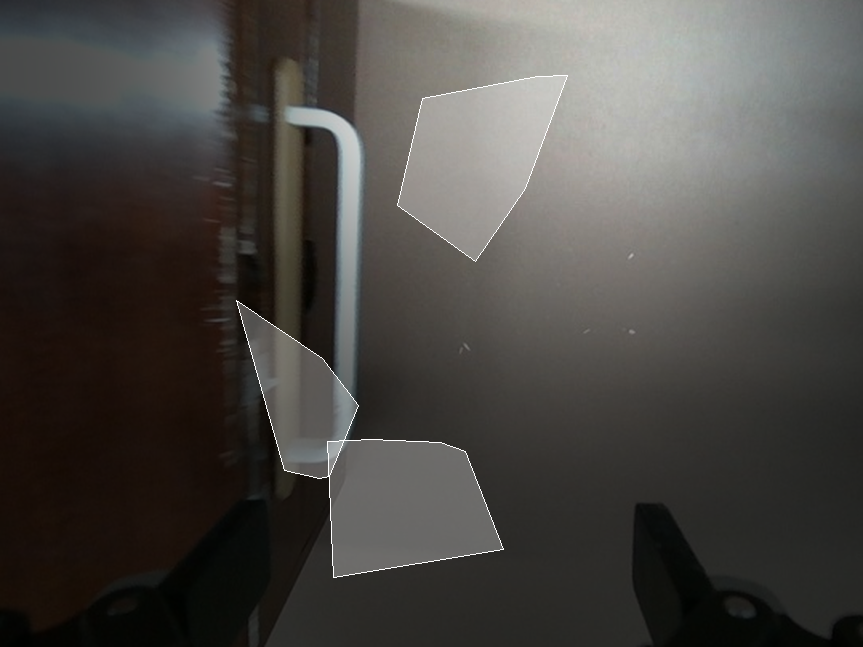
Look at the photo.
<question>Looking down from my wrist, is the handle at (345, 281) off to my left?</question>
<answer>yes</answer>
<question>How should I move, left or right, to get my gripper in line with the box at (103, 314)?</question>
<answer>left</answer>
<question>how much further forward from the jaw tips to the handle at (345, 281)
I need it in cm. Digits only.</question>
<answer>12.2</answer>
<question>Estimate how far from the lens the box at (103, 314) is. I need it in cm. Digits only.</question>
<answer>23.0</answer>
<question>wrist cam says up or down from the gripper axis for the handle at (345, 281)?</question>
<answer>up</answer>
